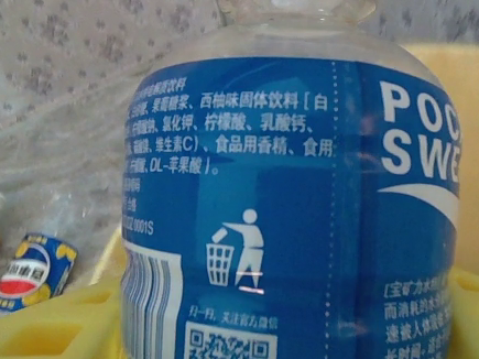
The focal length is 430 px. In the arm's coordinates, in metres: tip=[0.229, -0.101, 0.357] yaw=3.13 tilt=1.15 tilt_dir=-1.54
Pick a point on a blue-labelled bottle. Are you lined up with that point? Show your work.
Blue-labelled bottle: at (282, 196)
Where the gripper would land, going straight down: (277, 293)
Gap right in the picture: about 0.006 m
Gap up in the picture: about -0.003 m
Picture right, in the arm's axes = (cos(yaw), sin(yaw)) = (cos(3.13), sin(3.13)) = (-1.000, 0.012)
Picture up, in the arm's axes = (-sin(yaw), cos(yaw)) = (-0.012, -1.000)
Move = gap right * picture right + gap up * picture up = 0.006 * (-1.000, 0.012) + (-0.003) * (-0.012, -1.000) = (-0.006, 0.003) m
Target = tip + move = (0.229, -0.101) + (-0.006, 0.003) = (0.223, -0.098) m
Distance to move = sqrt((-0.006)^2 + 0.003^2) = 0.007 m
Lined up (within 0.02 m)? 0.007 < 0.02, so yes
